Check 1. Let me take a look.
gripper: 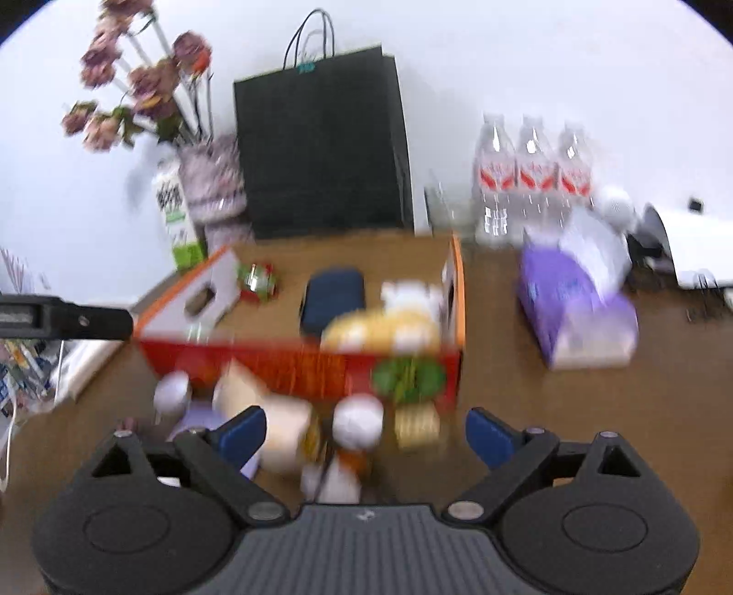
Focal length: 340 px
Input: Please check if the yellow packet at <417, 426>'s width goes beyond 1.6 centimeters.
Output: Yes.
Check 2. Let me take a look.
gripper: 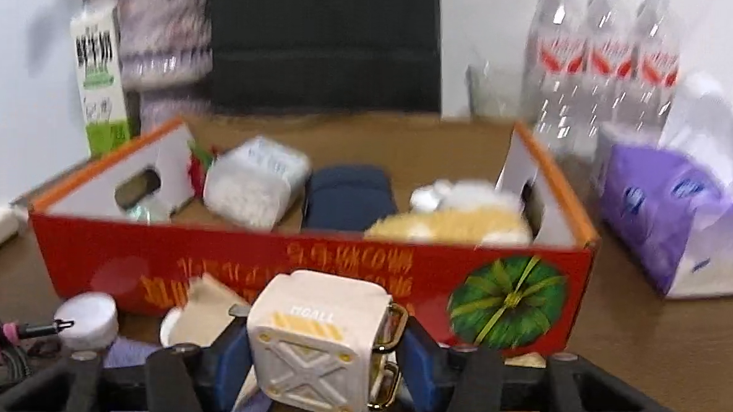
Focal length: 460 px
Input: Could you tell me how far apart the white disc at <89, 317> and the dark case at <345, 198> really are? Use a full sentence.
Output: The segment joining the white disc at <89, 317> and the dark case at <345, 198> has a length of 19.0 centimeters.
